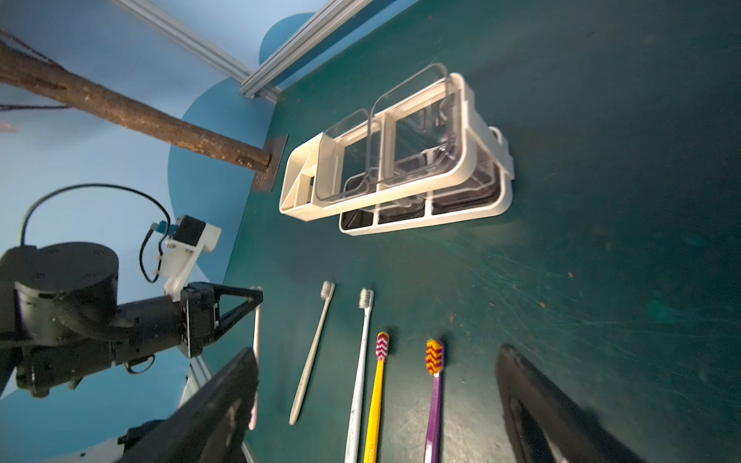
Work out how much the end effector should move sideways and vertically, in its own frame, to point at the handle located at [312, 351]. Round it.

You'd move 8 centimetres to the left and 23 centimetres down.

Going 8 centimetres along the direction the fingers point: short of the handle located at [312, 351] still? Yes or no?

Yes.

